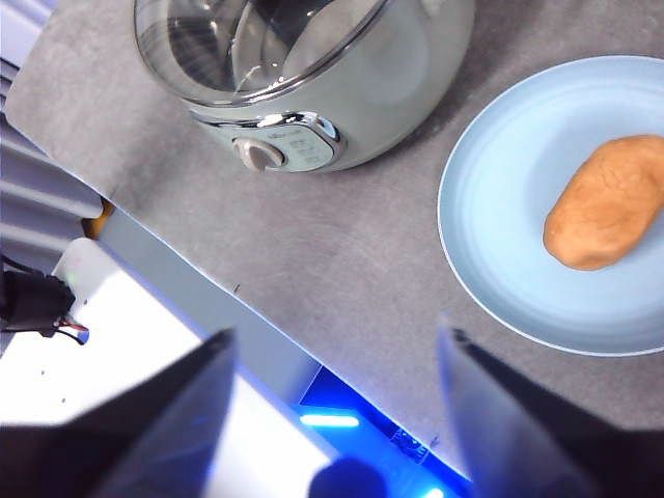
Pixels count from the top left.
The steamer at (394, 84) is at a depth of 0.318 meters.
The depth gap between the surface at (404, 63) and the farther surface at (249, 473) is 0.107 meters.
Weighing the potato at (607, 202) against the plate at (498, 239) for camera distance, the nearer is the potato.
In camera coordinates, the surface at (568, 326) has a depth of 0.306 meters.
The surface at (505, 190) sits 0.347 meters from the camera.
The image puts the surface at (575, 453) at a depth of 0.071 meters.
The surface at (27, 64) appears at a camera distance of 0.683 meters.
